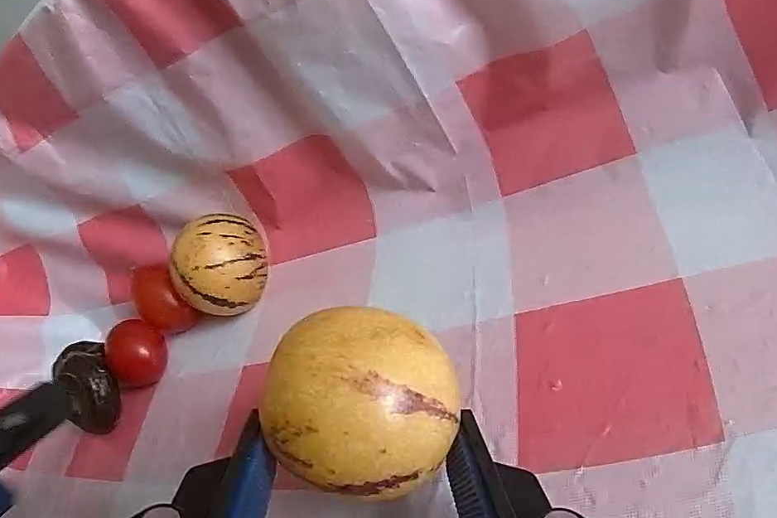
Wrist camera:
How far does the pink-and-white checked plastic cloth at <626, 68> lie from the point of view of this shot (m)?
approximately 0.151 m
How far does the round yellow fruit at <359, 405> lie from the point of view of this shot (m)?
approximately 0.095 m
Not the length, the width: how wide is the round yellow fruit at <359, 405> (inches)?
approximately 1.6 in
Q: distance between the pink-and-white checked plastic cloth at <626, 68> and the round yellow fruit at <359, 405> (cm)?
approximately 15.1 cm
